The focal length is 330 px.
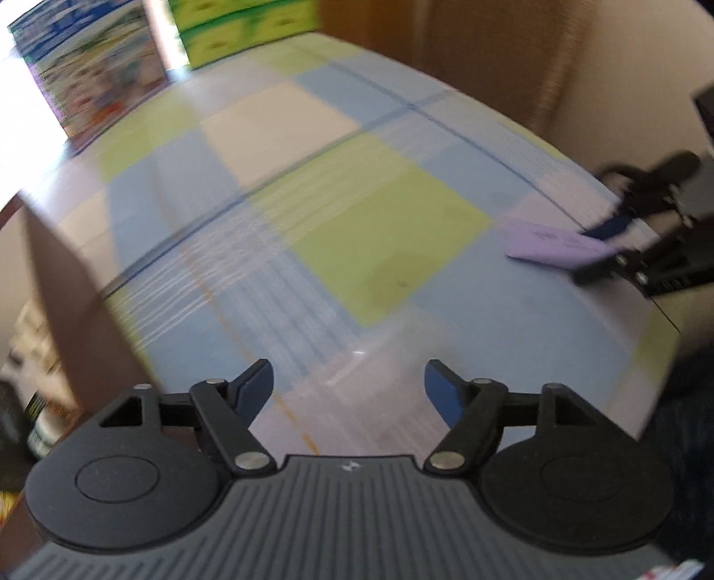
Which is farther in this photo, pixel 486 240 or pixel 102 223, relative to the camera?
pixel 102 223

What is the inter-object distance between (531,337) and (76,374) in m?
0.275

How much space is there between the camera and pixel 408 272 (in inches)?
9.68

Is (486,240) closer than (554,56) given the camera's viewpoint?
Yes

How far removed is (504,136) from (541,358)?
256 millimetres

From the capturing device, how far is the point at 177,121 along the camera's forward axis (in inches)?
14.88

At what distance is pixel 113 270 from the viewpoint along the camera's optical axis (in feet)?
0.866

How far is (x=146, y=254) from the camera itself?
270 mm

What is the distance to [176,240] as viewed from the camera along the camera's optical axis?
276 mm

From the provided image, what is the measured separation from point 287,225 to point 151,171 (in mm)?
207

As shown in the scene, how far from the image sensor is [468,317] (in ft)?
0.737

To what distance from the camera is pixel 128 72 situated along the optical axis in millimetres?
368

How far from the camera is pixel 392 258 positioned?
253mm

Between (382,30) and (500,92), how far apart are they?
374mm

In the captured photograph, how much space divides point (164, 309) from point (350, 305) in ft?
0.500

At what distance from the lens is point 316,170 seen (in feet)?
1.005

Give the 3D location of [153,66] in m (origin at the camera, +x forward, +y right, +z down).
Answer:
(0.398, -0.332, -0.367)

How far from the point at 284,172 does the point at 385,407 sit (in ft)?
0.761

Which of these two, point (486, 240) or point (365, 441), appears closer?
point (365, 441)

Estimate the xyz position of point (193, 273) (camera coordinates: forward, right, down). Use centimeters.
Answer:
(25.8, -13.1, -0.8)

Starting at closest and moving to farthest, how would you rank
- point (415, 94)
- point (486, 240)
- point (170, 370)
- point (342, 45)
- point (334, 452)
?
1. point (334, 452)
2. point (170, 370)
3. point (486, 240)
4. point (415, 94)
5. point (342, 45)

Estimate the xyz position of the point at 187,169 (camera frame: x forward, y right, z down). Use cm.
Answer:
(32.2, -18.1, -12.6)

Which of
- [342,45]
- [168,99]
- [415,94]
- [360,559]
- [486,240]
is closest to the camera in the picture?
[360,559]
